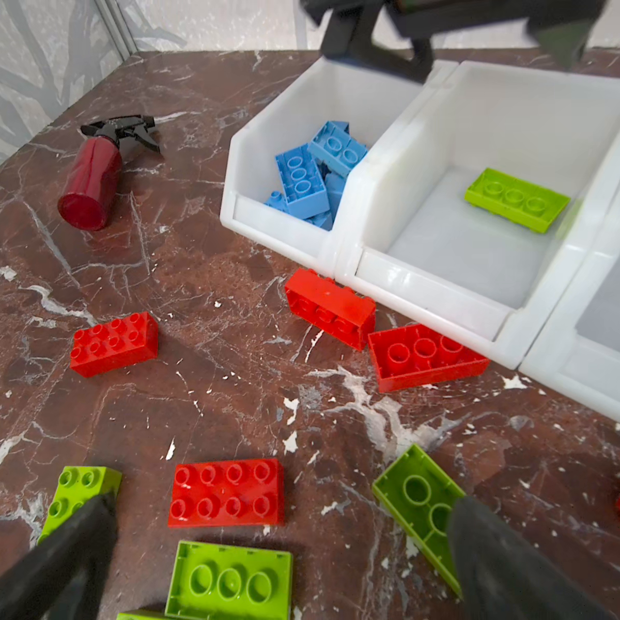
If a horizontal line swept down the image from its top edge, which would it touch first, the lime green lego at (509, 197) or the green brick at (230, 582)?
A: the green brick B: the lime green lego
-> B
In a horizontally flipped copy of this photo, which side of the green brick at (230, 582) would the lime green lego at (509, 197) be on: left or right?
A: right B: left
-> B
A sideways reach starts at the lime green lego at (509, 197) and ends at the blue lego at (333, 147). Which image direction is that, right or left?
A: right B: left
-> B
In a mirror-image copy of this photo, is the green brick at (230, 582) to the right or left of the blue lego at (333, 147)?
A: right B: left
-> A
